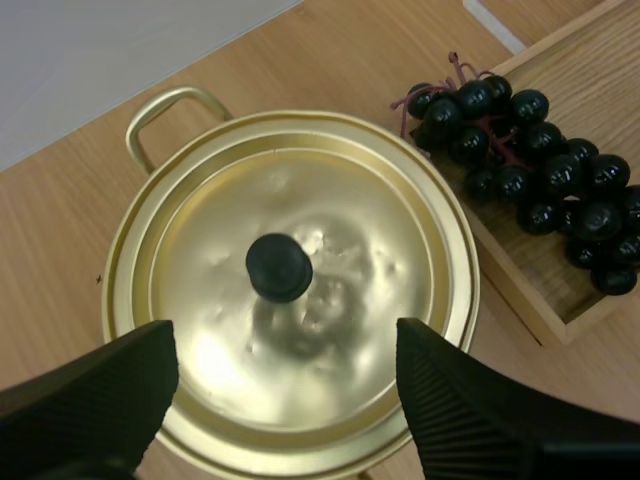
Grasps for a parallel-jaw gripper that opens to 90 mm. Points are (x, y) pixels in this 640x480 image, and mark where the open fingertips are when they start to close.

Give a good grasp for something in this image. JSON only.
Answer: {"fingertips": [[222, 320], [344, 234]]}

